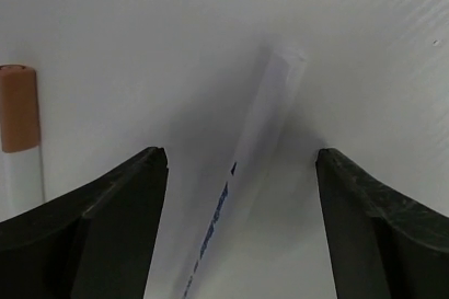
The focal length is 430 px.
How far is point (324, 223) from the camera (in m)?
0.141
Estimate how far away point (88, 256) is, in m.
0.084
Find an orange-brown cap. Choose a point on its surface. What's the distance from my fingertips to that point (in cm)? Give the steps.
Where the fingertips would meet: at (238, 156), depth ≈ 14.9 cm
Orange-brown cap: at (16, 80), depth ≈ 14.8 cm
Ahead = object depth - fingertip depth = 14.8 - 14.9 = -0.1 cm
Right of the fingertips ≈ -7.7 cm
Down from the fingertips ≈ -2.6 cm
Distance = sqrt(ahead^2 + right^2 + down^2) = sqrt((-0.1)^2 + (-7.7)^2 + (-2.6)^2) = 8.1 cm
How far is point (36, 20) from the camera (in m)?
0.146
